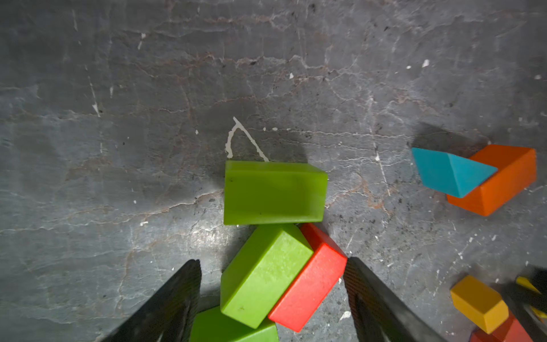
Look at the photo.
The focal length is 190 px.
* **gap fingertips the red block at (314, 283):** 4.8 cm.
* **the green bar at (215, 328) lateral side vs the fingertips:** Left.
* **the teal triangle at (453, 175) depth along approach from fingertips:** 5.9 cm.
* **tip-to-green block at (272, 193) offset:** 0.0 cm left; 2.7 cm up; 2.7 cm forward.
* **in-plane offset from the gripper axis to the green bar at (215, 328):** 3.9 cm left; 6.4 cm down.
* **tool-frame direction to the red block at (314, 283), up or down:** Down.
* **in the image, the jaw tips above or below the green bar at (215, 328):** Above.
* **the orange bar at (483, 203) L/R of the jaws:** Right.
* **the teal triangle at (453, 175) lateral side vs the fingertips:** Right.
